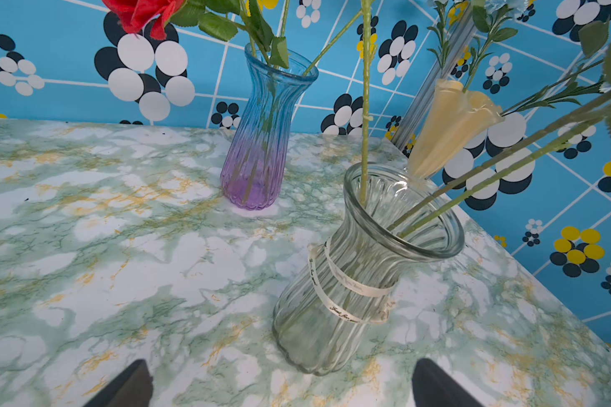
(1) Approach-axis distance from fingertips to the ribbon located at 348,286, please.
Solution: 13 cm forward.
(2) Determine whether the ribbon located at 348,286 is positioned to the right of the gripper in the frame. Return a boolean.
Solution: true
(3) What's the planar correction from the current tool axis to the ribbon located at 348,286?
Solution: 6 cm right and 7 cm down.
